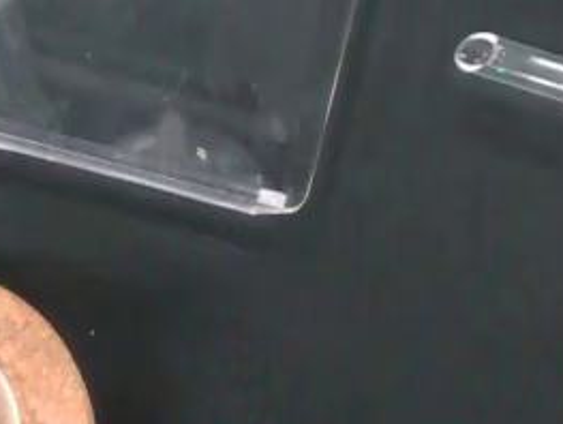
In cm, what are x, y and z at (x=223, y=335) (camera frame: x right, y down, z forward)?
(-1.4, 3.0, 32.1)

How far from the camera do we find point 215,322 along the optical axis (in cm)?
32.2

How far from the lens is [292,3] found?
1.136 ft

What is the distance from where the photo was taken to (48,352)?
0.290 metres

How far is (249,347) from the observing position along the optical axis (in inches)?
12.65

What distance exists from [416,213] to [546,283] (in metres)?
0.038

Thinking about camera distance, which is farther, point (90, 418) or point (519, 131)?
point (519, 131)

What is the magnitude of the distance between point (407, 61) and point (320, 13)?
27 millimetres

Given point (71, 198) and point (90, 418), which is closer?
point (90, 418)

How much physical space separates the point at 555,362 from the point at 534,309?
0.56 inches

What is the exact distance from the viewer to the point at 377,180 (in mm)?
336

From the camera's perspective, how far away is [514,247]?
1.100 feet

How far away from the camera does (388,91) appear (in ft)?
1.125

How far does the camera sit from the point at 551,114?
0.346 meters

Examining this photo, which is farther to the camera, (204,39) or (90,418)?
(204,39)

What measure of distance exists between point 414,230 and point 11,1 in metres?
0.119

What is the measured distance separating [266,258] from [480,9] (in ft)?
0.301

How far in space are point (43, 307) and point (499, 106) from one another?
0.129m

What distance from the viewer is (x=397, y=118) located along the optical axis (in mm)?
341

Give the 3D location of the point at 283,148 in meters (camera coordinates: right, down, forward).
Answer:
(0.001, -0.016, 0.335)

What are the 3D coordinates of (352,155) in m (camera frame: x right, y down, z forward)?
(0.018, -0.015, 0.337)
